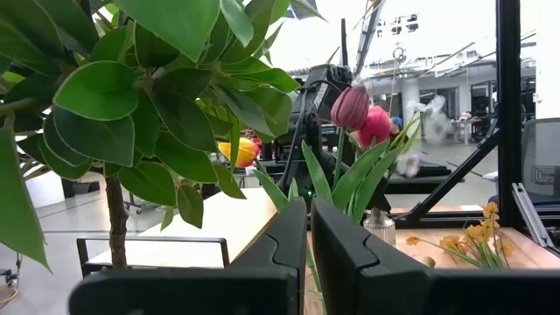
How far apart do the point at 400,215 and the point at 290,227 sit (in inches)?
29.17

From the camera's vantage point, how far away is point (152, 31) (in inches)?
2.38

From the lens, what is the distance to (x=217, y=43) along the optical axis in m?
0.107

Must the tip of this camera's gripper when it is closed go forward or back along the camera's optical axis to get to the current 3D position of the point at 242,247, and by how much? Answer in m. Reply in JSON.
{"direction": "forward", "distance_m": 0.248}

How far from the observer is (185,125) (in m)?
0.100

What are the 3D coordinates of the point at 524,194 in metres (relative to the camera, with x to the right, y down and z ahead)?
(0.530, 0.076, 0.613)

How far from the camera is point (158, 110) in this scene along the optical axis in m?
0.098

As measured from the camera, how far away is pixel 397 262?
0.194ft

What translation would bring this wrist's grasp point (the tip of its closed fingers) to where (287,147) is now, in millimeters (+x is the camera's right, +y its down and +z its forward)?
(-1, -42, 402)

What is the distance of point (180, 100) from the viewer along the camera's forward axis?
0.104 meters

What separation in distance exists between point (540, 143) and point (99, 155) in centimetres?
241.4

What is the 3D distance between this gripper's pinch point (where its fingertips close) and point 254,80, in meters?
0.061

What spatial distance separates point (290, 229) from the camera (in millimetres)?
76

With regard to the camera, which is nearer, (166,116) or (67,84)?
(67,84)

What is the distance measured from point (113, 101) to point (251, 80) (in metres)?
0.059

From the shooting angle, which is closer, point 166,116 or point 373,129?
point 166,116

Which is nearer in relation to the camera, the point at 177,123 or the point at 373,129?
the point at 177,123

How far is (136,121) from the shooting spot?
0.097 m

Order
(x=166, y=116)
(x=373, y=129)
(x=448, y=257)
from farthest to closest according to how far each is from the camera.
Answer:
(x=448, y=257) → (x=373, y=129) → (x=166, y=116)

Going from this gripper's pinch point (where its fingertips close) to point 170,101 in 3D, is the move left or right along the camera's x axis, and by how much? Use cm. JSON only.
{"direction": "left", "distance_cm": 5.1}

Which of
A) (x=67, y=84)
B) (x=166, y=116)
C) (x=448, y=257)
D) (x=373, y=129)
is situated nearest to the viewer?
(x=67, y=84)

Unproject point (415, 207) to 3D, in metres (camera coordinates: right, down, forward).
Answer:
(0.340, 0.123, 0.723)

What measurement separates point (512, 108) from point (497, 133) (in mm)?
57

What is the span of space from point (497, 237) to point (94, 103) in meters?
0.746

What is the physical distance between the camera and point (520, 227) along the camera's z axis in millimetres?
627

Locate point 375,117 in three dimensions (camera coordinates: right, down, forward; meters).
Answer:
(0.097, -0.044, 0.292)

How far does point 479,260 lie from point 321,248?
590 millimetres
